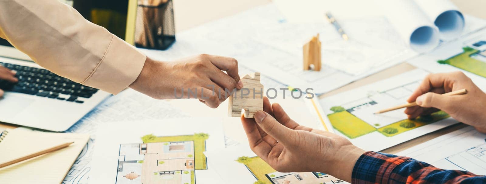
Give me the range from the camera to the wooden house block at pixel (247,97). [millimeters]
881
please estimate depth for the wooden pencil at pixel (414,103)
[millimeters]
980
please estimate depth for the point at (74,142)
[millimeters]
927
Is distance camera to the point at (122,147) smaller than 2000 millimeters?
yes
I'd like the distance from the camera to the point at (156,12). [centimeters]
117
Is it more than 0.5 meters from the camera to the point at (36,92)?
yes
